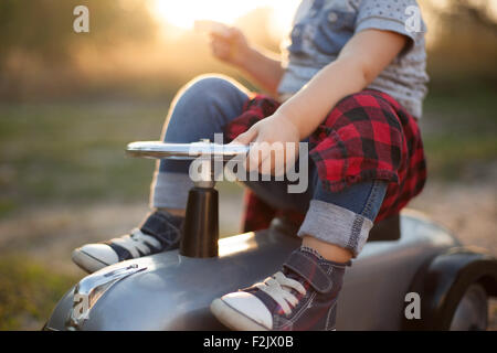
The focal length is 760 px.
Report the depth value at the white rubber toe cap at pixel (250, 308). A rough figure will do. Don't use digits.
Seventy-three centimetres
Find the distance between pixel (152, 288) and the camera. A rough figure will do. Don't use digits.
Seventy-eight centimetres
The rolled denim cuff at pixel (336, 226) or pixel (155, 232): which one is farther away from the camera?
Pixel (155, 232)
